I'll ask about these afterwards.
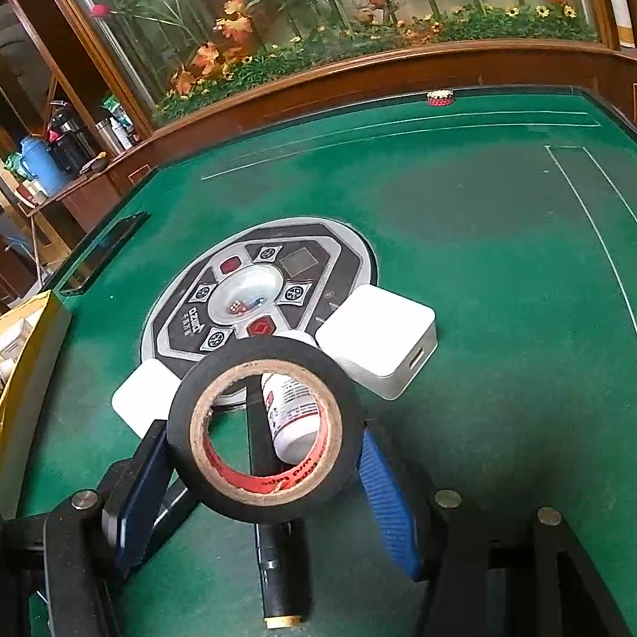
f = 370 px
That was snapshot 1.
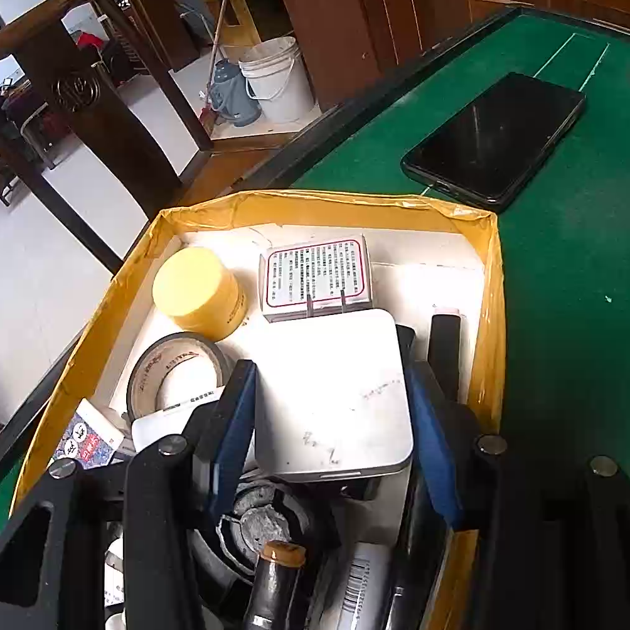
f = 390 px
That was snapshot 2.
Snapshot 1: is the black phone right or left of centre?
Left

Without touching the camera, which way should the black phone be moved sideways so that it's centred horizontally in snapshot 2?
Left

